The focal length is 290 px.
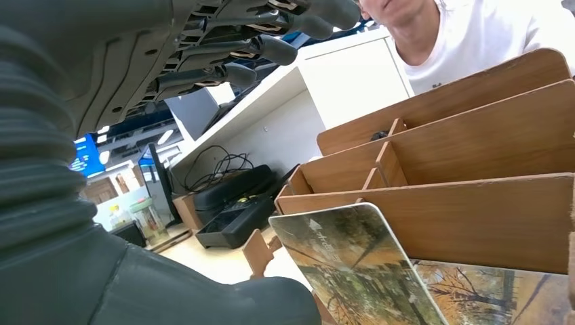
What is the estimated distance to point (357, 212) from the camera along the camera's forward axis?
0.07 meters

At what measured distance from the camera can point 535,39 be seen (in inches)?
20.28
